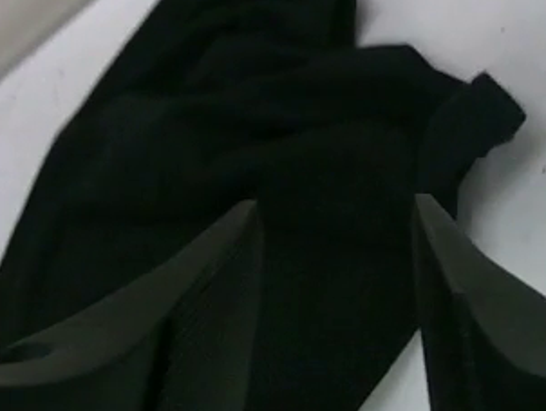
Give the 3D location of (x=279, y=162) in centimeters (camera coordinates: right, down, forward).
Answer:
(0.4, -2.4, 39.3)

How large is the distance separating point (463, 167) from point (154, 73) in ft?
0.972

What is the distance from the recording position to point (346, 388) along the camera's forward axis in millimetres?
366

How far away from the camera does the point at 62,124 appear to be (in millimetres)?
649

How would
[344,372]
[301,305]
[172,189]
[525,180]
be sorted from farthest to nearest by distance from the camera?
[172,189] > [301,305] > [344,372] > [525,180]

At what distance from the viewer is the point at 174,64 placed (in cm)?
51.3

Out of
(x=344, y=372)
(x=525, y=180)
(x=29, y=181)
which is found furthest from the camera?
(x=29, y=181)

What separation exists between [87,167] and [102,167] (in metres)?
0.033

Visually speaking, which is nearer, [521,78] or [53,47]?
[521,78]

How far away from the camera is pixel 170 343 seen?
0.085 meters

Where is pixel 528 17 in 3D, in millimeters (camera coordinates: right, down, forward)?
(117, -86, 308)

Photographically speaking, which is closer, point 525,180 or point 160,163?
point 525,180

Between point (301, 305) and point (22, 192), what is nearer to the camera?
point (301, 305)

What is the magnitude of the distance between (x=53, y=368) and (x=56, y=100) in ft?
2.060

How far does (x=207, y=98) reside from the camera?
1.520 ft

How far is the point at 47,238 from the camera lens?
0.628 meters

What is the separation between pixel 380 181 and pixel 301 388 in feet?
0.400

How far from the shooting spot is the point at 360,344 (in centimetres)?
36.2

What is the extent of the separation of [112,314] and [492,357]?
1.88 inches

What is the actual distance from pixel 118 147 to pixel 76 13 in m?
0.185

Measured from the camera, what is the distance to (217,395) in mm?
108

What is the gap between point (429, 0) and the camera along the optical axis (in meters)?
0.353

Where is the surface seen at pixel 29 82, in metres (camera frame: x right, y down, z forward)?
(-0.236, -0.121, 0.716)
